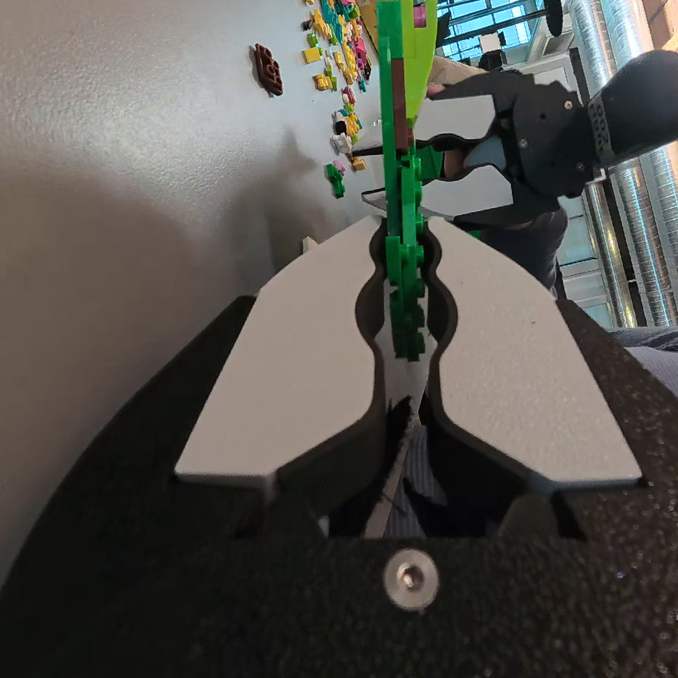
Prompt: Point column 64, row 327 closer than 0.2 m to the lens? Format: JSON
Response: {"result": true}

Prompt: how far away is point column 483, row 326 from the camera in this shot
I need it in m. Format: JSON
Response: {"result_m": 0.09}

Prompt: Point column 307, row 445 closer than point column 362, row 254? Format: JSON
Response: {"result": true}

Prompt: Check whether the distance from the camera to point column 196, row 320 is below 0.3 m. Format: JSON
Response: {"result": true}

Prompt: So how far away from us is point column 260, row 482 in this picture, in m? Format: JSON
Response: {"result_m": 0.07}

